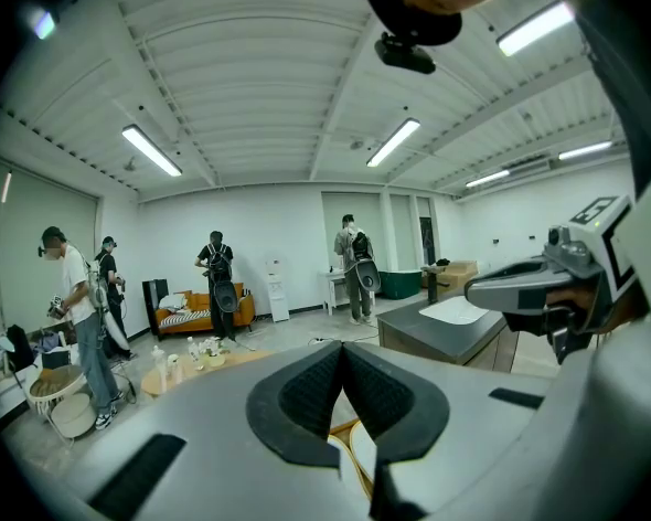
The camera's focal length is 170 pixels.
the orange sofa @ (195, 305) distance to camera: 2.7 m
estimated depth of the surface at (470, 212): 3.9 m
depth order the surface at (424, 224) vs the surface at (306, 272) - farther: The surface at (424, 224)
